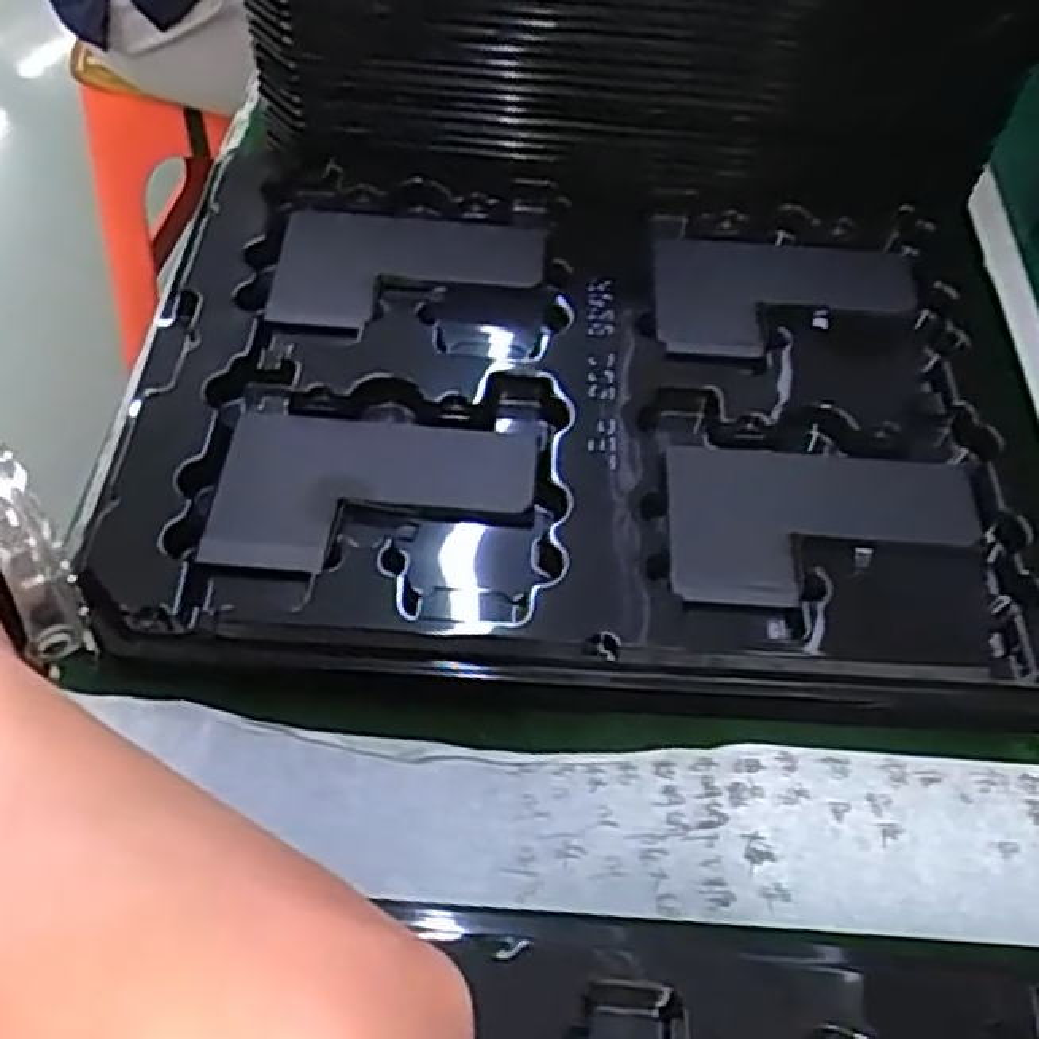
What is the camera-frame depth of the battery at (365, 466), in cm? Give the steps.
Edges: (217, 483), (529, 508)
True size across the line of sight ~ 9.5 cm
Size in the image = sqrt((529 - 217)**2 + (508 - 483)**2) = 313 px
Focal length ~ 1020 px
Depth = focal length * true size / size in the image = 1020 * 9.5 / 313 = 31.0 cm
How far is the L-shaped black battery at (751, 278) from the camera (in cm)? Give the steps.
Edges: (654, 295), (916, 305)
True size across the line of sight ~ 9.5 cm
Size in the image = sqrt((916 - 654)**2 + (305 - 295)**2) = 262 px
Depth = focal length * true size / size in the image = 1020 * 9.5 / 262 = 37.0 cm
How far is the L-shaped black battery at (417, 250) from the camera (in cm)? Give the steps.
Edges: (277, 259), (541, 280)
True size across the line of sight ~ 9.7 cm
Size in the image = sqrt((541 - 277)**2 + (280 - 259)**2) = 265 px
Depth = focal length * true size / size in the image = 1020 * 9.7 / 265 = 37.3 cm
